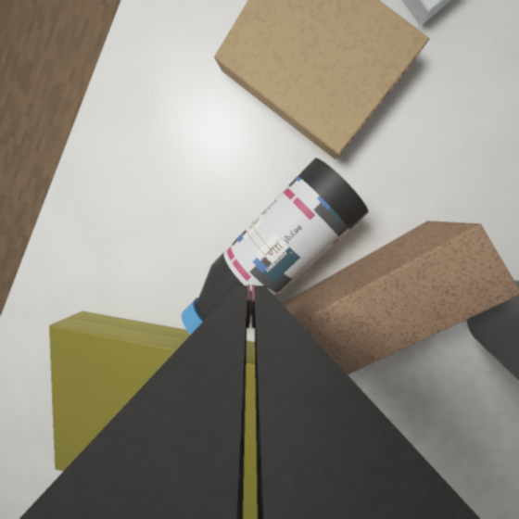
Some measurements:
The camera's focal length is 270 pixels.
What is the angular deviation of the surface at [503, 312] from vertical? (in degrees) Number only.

6

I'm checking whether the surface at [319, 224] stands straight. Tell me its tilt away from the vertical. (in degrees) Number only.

73

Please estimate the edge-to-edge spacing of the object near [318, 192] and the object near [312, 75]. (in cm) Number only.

1.2

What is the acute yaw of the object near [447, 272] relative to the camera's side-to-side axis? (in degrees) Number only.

33

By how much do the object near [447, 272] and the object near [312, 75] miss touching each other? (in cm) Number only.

6.8

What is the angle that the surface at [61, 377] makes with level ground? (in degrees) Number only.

0

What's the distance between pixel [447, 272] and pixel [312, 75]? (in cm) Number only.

13.5

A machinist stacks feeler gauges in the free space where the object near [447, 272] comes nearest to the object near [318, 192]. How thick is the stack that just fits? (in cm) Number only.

1.0

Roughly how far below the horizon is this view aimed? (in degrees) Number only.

77

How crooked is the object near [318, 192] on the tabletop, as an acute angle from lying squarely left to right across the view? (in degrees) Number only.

45

